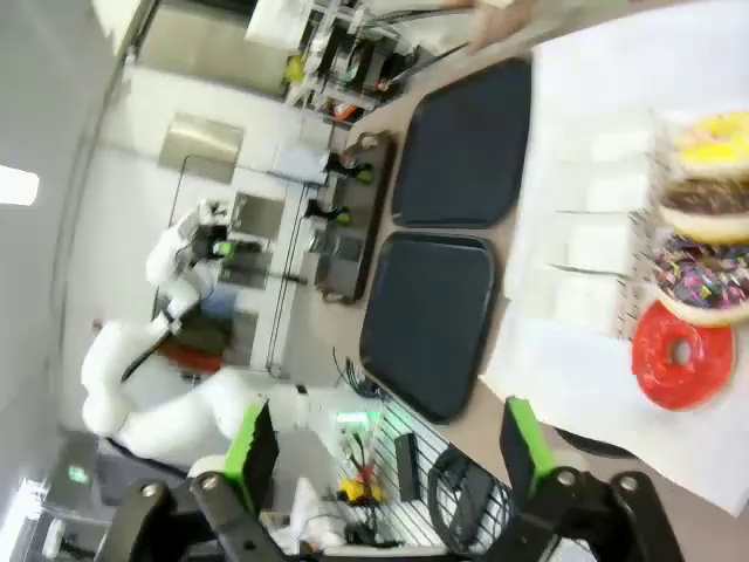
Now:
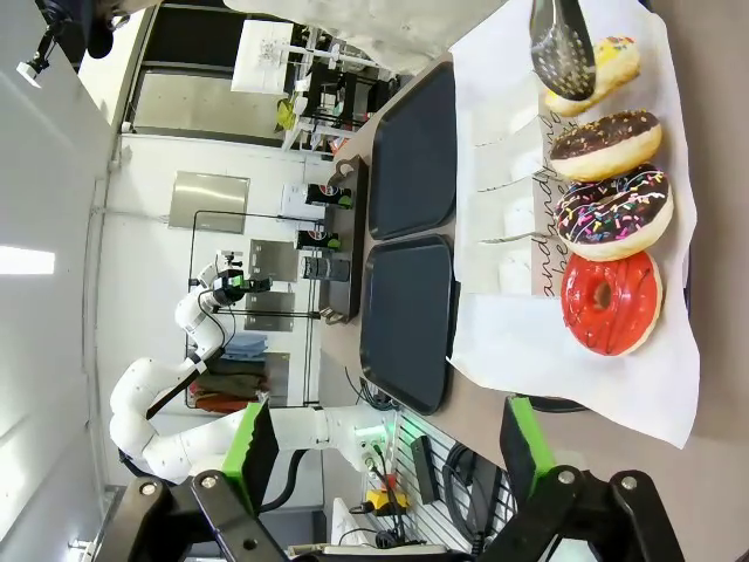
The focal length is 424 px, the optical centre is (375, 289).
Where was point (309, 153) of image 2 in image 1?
[311, 114]
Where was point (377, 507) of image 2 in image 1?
[351, 498]
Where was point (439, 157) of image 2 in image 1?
[492, 156]
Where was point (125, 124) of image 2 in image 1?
[130, 56]
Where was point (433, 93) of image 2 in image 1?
[496, 86]
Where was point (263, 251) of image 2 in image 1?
[248, 204]
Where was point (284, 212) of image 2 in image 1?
[275, 169]
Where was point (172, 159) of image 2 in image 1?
[171, 99]
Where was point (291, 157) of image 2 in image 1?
[292, 114]
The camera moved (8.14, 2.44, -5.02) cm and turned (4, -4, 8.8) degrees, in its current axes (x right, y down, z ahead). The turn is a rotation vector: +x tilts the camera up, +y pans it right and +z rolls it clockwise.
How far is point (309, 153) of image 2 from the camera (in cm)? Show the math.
Same point in image 1: (311, 114)
Lens distortion: too large to triangulate
Depth ~ 473.1 cm
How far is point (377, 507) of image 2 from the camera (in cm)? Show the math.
Same point in image 1: (351, 498)
Lens distortion: too large to triangulate
Depth ~ 97.7 cm
